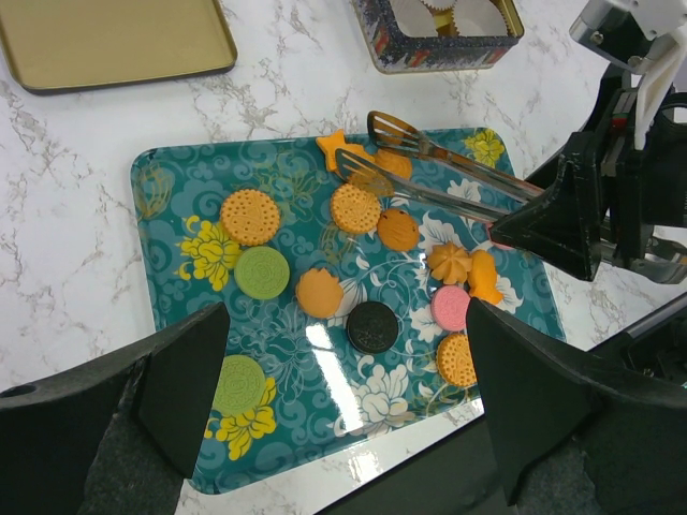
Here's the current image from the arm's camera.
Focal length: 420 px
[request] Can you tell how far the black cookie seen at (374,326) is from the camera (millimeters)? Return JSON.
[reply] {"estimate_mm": 359}
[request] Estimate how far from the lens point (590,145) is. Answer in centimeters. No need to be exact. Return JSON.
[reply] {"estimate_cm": 21}
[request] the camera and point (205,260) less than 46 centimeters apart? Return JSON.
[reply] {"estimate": true}
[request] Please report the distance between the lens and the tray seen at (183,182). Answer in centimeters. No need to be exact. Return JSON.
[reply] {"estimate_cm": 34}
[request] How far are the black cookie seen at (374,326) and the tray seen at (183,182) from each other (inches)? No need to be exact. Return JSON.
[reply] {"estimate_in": 8}
